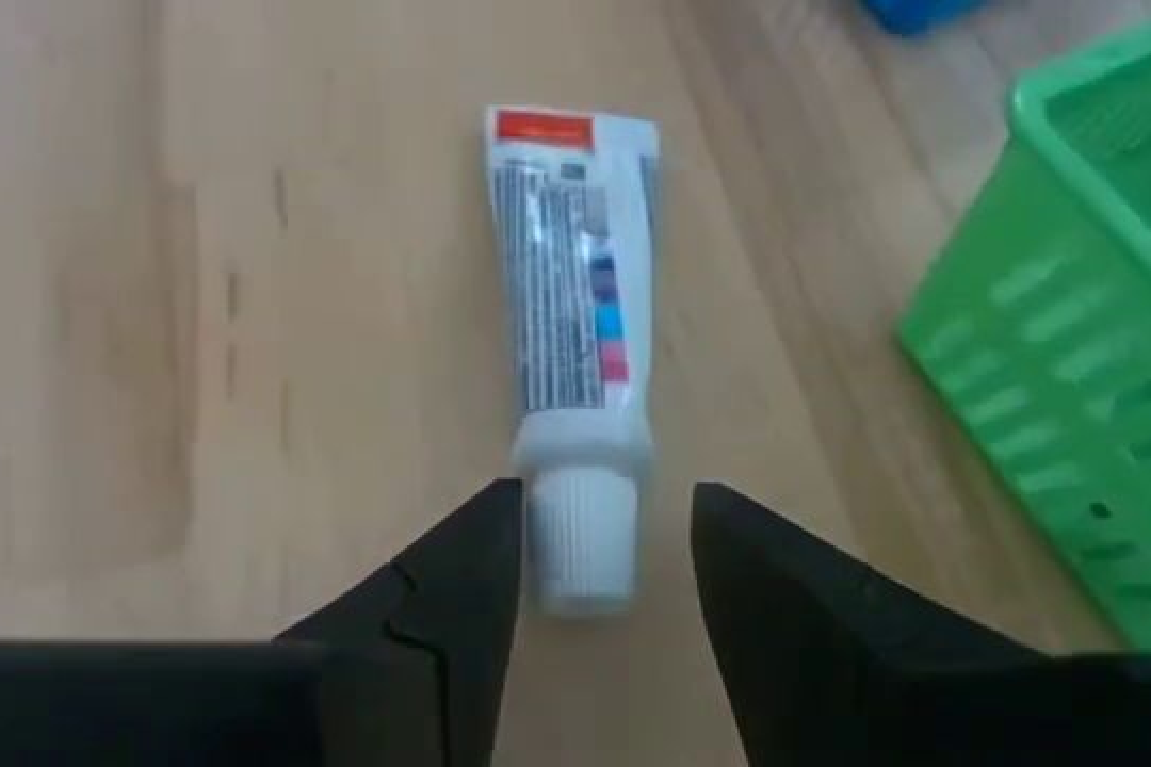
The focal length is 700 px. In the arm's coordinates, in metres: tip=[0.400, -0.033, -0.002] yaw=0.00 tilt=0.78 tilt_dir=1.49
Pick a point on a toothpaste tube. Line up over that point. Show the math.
Toothpaste tube: pixel (565, 469)
Spot straight below the gripper: (622, 507)
Offset right in the image ≈ -0.009 m
Offset up in the image ≈ 0.003 m
Image right, in the arm's axes = (cos(yaw), sin(yaw)) = (cos(0.00), sin(0.00)) = (1.000, 0.000)
Image up, in the arm's axes = (-sin(yaw), cos(yaw)) = (0.000, 1.000)
Move = offset right · image right + offset up · image up = -0.009 · (1.000, 0.000) + 0.003 · (0.000, 1.000) = (-0.009, 0.003) m
Goal = tip + move = (0.400, -0.033) + (-0.009, 0.003) = (0.391, -0.030) m
Length of the move = √((-0.009)² + 0.003²) = 0.009 m
Lined up already (within 0.02 m)? 0.009 < 0.02, so yes
